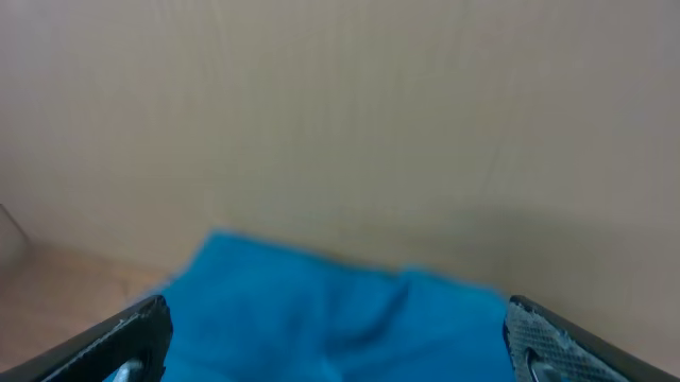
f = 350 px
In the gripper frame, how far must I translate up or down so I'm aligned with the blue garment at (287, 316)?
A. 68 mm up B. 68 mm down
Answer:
B
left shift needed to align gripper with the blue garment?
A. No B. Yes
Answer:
B
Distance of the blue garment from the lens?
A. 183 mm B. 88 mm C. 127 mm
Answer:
A
